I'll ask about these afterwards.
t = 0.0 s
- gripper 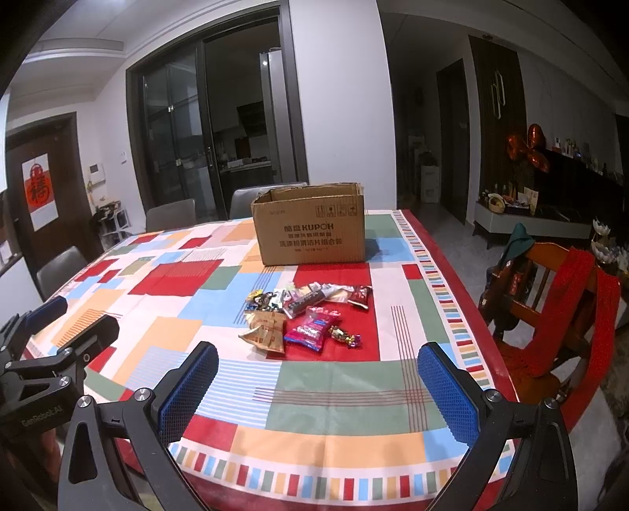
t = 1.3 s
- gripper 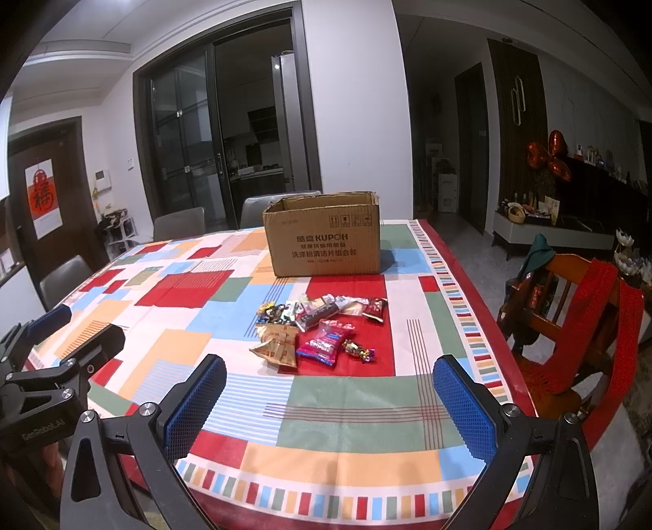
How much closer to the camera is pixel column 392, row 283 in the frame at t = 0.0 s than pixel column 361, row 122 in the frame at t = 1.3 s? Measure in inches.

34.5

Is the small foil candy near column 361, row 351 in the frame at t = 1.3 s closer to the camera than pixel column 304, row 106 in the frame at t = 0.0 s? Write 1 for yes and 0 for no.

1

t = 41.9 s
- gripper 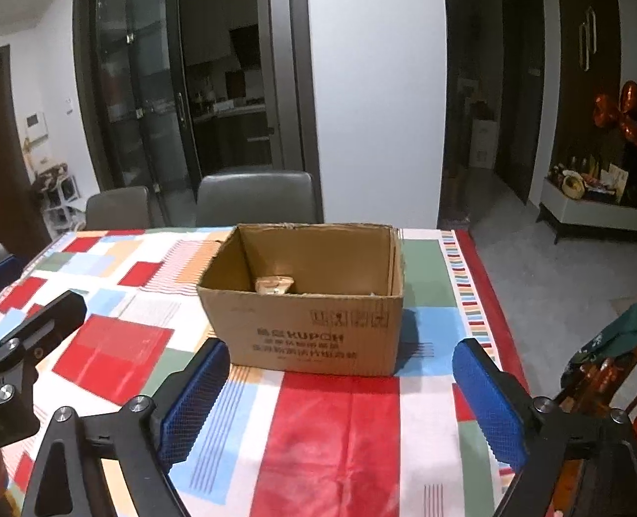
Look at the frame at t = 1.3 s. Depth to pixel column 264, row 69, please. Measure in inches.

101.0

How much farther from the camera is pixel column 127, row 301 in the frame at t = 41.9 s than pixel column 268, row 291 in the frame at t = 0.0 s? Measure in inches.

3.6

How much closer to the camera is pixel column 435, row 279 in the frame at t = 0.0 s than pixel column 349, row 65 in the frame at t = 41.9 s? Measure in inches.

27.0

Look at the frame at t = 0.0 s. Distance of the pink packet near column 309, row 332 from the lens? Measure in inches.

13.1

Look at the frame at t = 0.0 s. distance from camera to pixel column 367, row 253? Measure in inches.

22.2

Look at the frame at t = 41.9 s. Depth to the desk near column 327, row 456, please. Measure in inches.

11.7

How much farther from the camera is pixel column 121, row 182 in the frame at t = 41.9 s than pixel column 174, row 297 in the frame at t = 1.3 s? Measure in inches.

49.5

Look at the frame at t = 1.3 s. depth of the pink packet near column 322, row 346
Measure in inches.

13.2

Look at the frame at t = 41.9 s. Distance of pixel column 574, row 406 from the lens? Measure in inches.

12.6

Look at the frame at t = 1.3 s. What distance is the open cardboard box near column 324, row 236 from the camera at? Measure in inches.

19.4

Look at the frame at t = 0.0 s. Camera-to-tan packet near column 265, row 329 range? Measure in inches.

12.8

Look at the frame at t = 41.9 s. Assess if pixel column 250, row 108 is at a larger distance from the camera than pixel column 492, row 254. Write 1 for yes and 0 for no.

1

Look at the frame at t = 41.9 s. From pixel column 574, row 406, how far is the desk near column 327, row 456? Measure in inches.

16.0

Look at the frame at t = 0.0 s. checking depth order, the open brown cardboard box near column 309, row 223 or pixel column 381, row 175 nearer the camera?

open brown cardboard box near column 309, row 223

